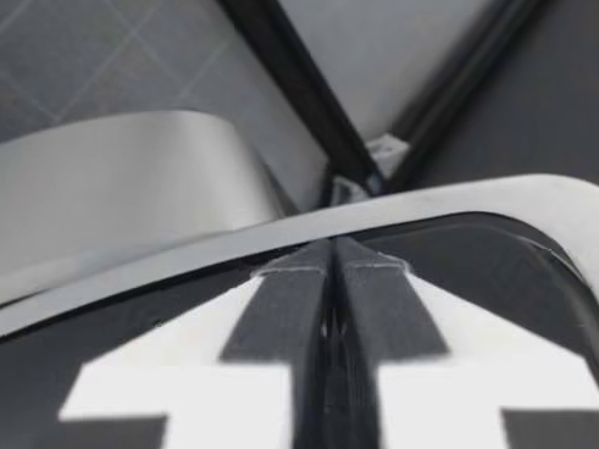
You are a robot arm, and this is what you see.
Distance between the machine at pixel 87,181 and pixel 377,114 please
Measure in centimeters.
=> About 27.7 centimeters.
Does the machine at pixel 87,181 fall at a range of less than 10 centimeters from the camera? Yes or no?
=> No.
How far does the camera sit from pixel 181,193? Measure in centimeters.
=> About 23.4 centimeters.
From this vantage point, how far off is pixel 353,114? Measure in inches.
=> About 18.4 inches.
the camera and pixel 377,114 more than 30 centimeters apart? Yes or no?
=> Yes.
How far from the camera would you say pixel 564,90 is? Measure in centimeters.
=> About 48.4 centimeters.
